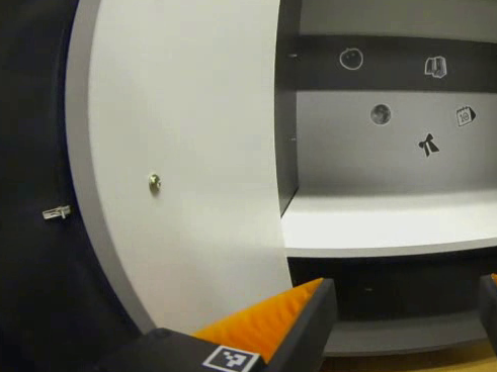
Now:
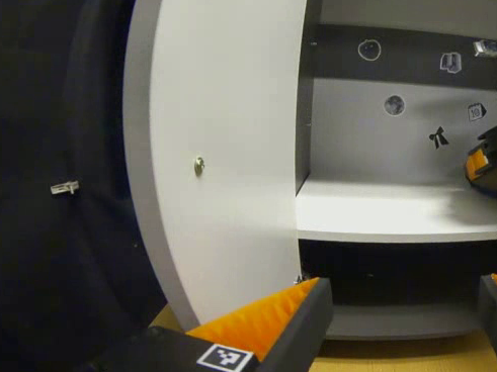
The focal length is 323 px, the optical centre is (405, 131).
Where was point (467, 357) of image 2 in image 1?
[474, 367]
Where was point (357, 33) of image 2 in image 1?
[338, 42]
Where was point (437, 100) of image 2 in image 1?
[425, 106]
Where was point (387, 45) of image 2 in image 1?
[369, 53]
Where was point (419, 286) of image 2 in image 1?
[420, 298]
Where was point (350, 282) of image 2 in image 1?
[349, 298]
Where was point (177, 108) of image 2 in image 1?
[126, 121]
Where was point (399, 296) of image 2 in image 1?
[399, 310]
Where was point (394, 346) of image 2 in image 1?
[399, 360]
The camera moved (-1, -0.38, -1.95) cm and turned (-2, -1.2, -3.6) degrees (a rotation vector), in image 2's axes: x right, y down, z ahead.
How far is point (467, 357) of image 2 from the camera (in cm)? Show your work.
Match in image 1: (474, 367)
Lens distortion: too large to triangulate
Estimated depth ~ 45.9 cm
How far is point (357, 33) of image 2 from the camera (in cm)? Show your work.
Match in image 1: (338, 42)
Lens distortion: too large to triangulate
Estimated depth ~ 61.5 cm
